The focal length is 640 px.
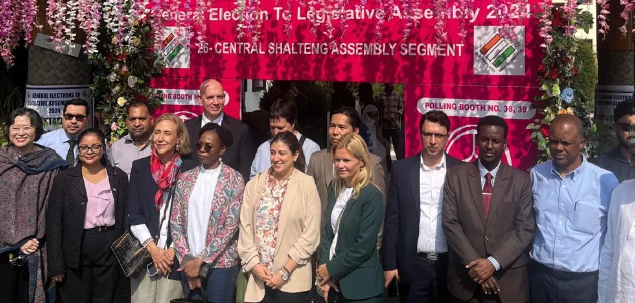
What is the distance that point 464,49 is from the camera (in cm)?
580

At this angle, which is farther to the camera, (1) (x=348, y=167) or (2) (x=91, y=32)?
(2) (x=91, y=32)

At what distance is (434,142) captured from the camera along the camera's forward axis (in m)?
4.59

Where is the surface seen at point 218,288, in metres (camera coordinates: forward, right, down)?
(4.59, -0.71, 0.98)

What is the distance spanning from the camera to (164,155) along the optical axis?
191 inches

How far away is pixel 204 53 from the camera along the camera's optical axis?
6.46 m

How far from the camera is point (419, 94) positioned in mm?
5922

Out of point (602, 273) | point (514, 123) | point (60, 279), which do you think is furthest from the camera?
point (514, 123)

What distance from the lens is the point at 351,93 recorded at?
9086 millimetres

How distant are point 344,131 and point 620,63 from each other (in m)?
3.08

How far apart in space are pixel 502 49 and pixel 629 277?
2.58m

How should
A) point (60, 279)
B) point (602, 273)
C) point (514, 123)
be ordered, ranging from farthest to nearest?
point (514, 123), point (60, 279), point (602, 273)

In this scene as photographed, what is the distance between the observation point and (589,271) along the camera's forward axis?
4.16 metres

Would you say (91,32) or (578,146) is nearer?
(578,146)

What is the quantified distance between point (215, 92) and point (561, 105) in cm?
298

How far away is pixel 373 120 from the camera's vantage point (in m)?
8.12

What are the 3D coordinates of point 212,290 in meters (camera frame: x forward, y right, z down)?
(4.59, -0.75, 0.99)

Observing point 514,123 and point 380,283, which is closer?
point 380,283

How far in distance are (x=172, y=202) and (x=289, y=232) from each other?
92 centimetres

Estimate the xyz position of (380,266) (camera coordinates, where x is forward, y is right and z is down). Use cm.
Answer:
(441, 43, 79)

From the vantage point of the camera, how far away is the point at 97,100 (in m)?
6.95

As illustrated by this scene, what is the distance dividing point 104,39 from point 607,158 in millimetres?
5194

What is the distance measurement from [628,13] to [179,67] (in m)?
4.31
